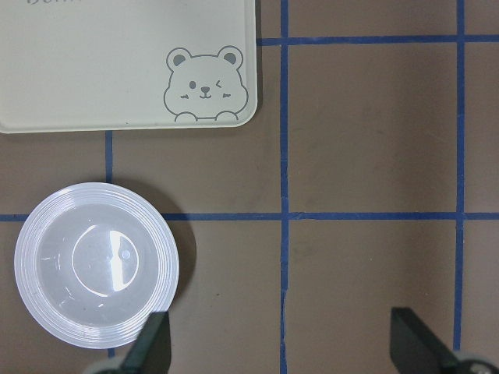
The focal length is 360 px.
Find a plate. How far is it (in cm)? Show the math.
Pixel: (31, 257)
Endpoints: (34, 319), (155, 209)
Span in the image = sqrt((155 - 34)^2 + (319 - 209)^2) = 164 px
True span: about 22.2 cm
Depth = focal length * true span / span in the image = 360 * 22.2 / 164 = 48.7 cm
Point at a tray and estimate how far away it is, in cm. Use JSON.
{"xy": [93, 70], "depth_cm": 50.1}
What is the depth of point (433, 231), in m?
0.493
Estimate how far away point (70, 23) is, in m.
0.500
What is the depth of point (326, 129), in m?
0.495
